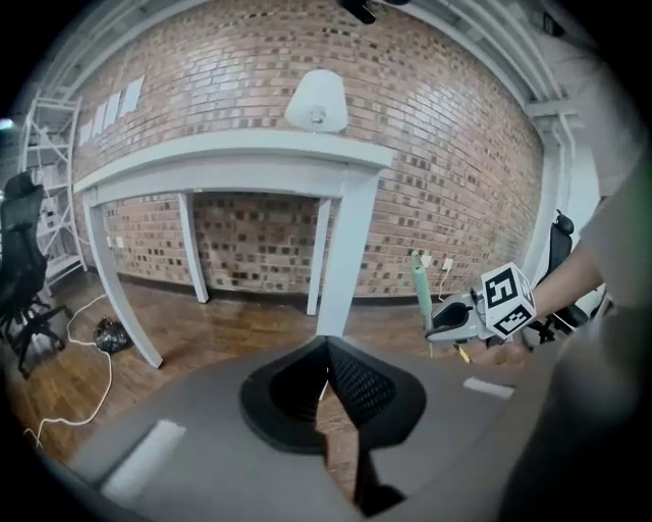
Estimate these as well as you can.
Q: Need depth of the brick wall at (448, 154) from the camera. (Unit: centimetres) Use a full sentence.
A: From where the picture was taken, the brick wall at (448, 154) is about 71.5 centimetres away.
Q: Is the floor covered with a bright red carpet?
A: No, it's brown wood-look flooring.
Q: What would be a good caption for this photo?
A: A white table and lamp in a brick-walled room, seen through a fisheye lens.
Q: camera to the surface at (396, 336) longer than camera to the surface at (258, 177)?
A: Yes
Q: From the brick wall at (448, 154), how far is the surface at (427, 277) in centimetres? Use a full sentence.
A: The vector from the brick wall at (448, 154) to the surface at (427, 277) has a length of 89.4 centimetres.
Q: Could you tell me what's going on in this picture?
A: A fisheye view of a room shows a white table with a lamp on it against a brick wall, with black office chairs at the sides and a person's arm on the right next to a device bearing black-and-white square markers.
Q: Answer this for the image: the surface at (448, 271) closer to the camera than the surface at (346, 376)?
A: No
